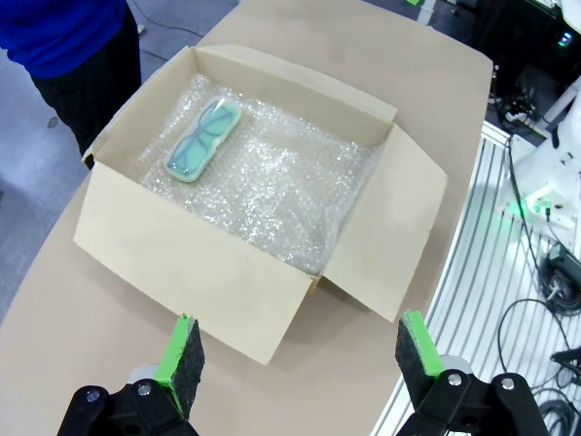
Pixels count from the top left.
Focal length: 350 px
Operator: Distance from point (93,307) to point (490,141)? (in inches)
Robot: 37.1 inches
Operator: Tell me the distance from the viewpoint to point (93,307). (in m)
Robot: That's 0.460 meters.
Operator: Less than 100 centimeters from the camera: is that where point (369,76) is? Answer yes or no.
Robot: Yes
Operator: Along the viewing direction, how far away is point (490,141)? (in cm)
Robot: Roughly 80.1 centimeters.
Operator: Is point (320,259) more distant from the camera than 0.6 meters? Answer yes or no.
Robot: No
